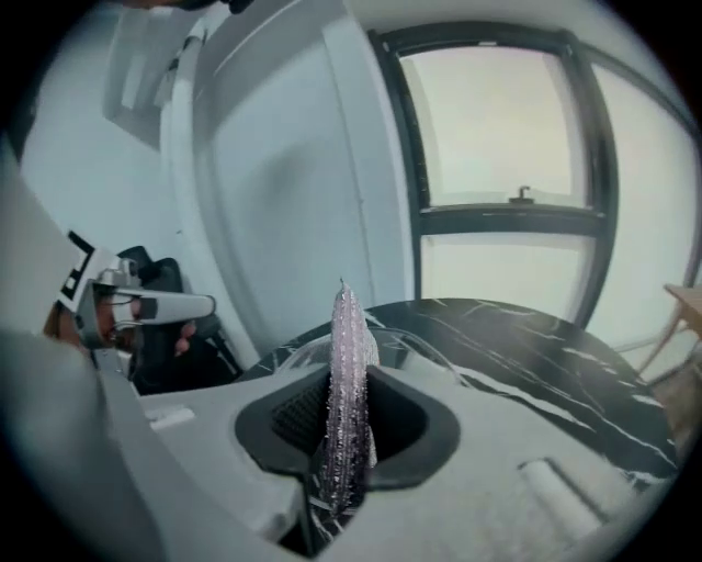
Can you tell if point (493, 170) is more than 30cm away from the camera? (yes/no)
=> yes
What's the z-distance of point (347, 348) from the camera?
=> roughly 9.5cm
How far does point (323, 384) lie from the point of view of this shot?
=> roughly 8.4cm
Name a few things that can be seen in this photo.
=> Window, round table, gripper, sparkly cloth-like item, white wall
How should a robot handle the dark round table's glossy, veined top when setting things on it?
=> Set things down gently, without scraping
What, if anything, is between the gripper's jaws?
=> A silvery-pink, sparkly, ribbed item that looks like fabric is between the jaws.
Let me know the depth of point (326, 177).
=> roughly 40.6cm
